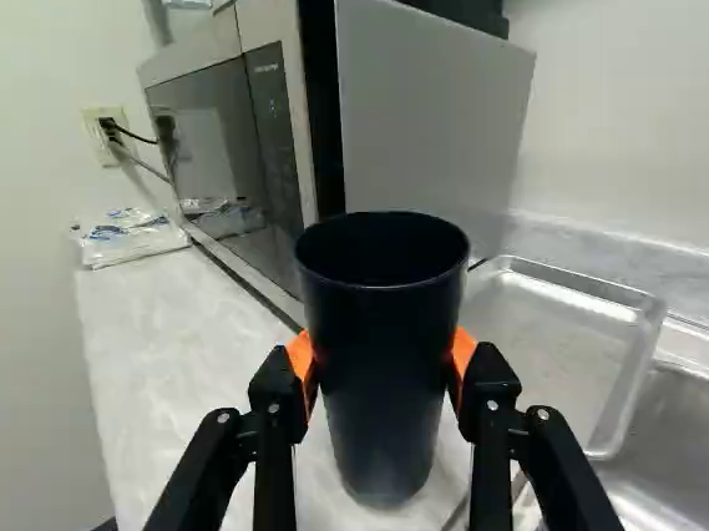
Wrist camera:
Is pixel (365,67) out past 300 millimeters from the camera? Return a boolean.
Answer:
False
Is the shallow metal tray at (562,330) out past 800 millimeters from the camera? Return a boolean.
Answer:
False
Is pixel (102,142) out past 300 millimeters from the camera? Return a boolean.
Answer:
True
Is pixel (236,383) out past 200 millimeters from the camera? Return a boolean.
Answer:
True
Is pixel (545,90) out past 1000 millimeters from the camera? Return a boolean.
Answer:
False
